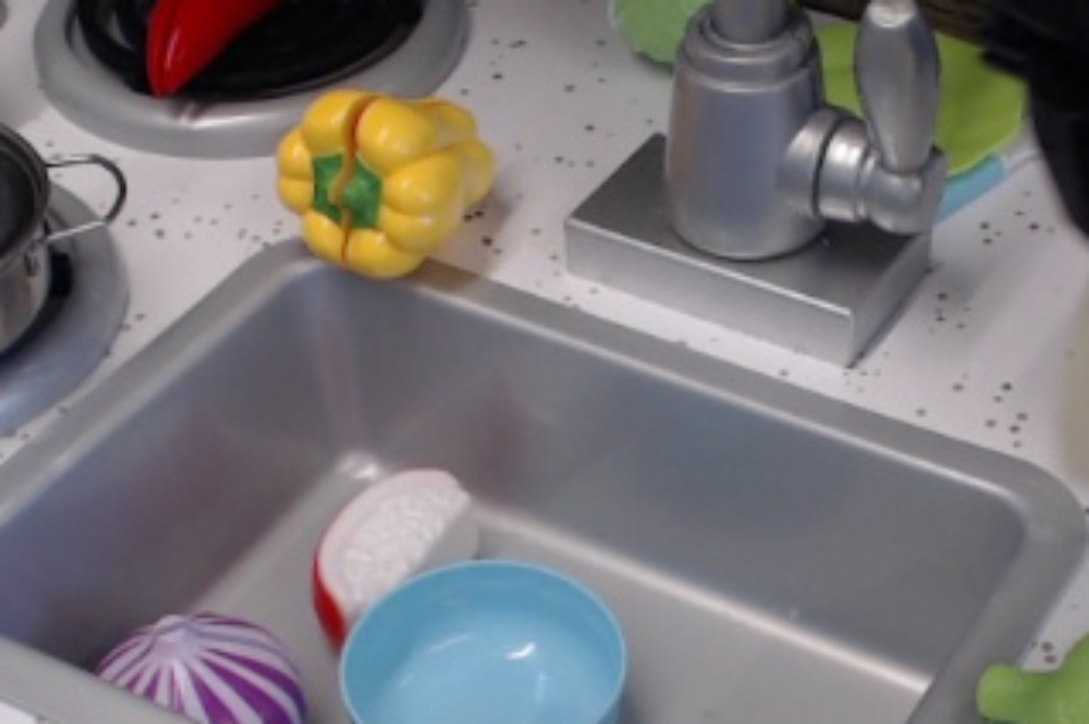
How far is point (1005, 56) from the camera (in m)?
0.483
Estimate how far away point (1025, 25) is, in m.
0.479
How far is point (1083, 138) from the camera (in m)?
0.478
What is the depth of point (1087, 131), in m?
0.477
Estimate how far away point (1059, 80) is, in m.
0.465
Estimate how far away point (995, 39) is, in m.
0.480
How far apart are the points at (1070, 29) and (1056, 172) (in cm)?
4.4
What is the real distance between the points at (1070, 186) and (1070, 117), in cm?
2.3
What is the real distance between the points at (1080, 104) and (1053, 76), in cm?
0.9
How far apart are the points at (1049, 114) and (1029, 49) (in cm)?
1.7
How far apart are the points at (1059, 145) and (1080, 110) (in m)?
0.012
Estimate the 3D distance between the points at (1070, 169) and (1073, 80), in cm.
2.3
